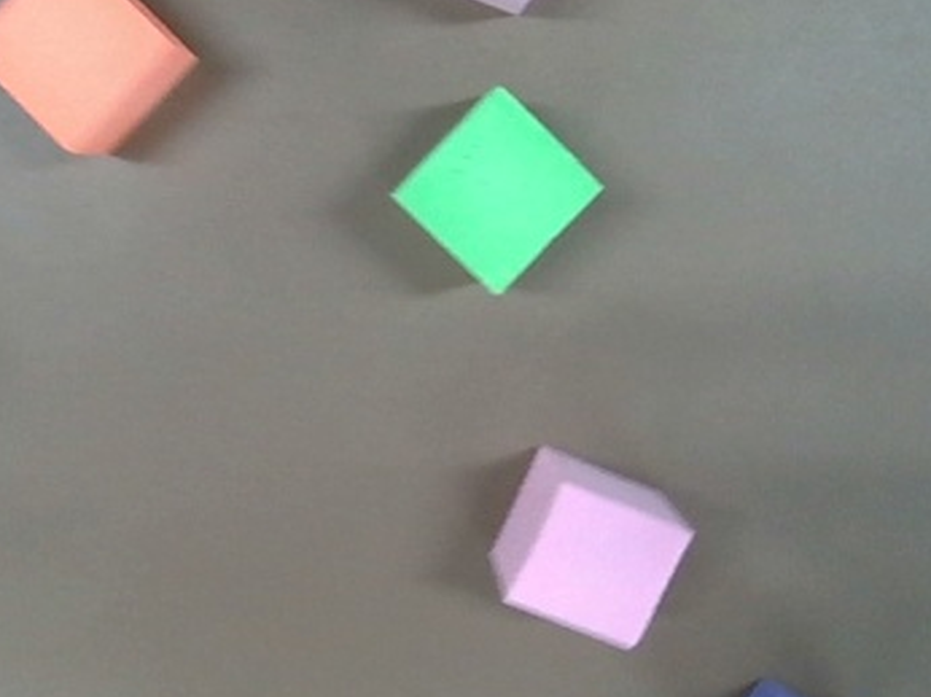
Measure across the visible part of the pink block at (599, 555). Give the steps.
Actual span ≈ 7.7 cm
Edge pixels: (509, 514), (666, 586)
Apparent span = √((666 − 509)² + (586 − 514)²) = 173 px
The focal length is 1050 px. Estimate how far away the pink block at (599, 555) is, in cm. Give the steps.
Depth = focal length × actual span ÷ apparent span = 1050 × 7.7 ÷ 173 = 46.7 cm
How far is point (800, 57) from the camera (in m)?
0.467
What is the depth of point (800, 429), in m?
0.500
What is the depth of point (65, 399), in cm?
51.3
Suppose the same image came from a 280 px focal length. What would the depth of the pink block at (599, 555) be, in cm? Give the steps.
Depth = focal length × actual span ÷ apparent span = 280 × 7.7 ÷ 173 = 12.5 cm
